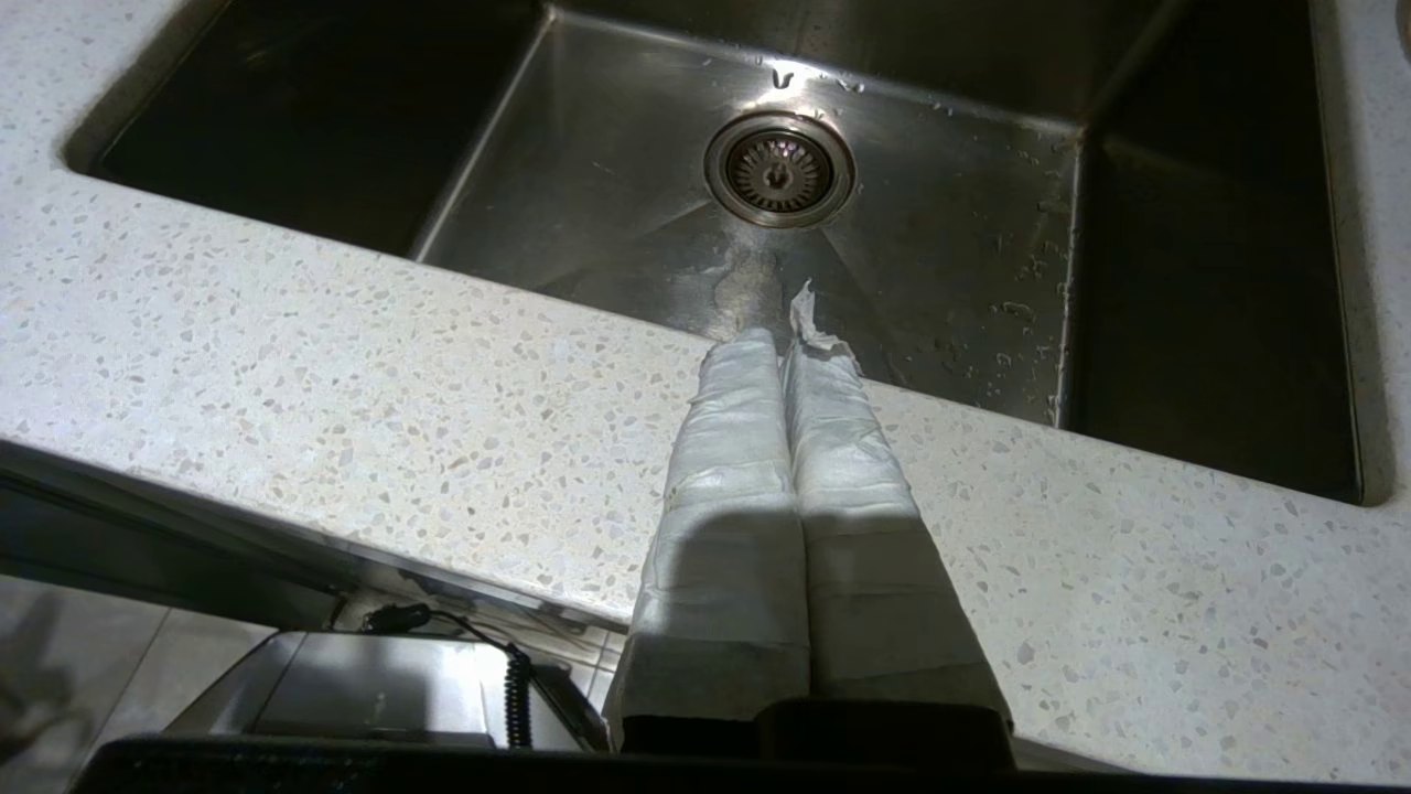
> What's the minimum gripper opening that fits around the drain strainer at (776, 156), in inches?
I'd say 4.6 inches.
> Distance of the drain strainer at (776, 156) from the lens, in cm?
About 58.3 centimeters.
